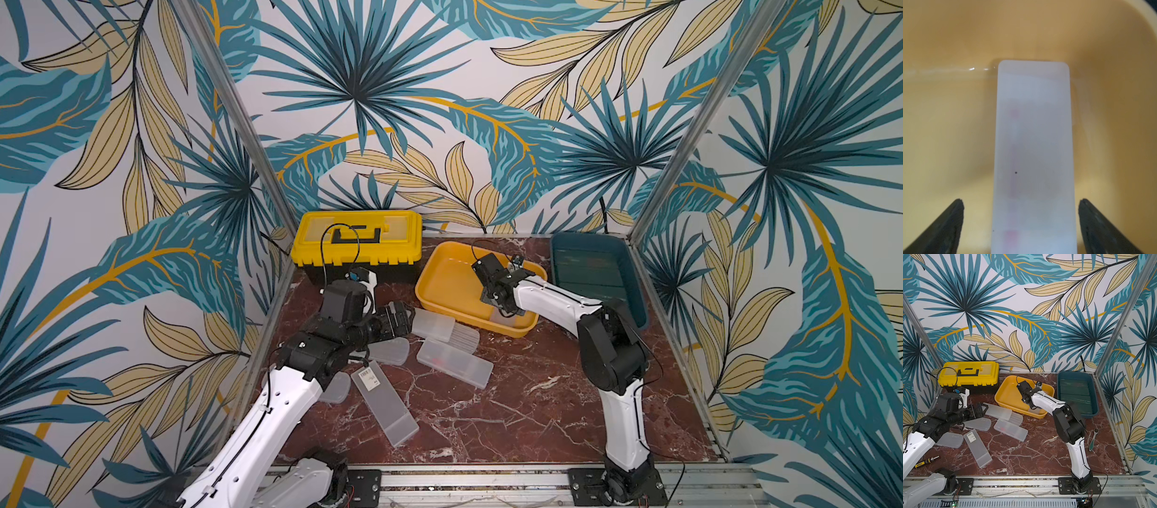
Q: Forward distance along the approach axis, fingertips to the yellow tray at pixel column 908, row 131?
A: 6.3 cm
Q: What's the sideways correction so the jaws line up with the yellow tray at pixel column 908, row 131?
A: 11.4 cm left
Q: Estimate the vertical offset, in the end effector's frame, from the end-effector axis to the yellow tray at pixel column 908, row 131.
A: 1.8 cm up
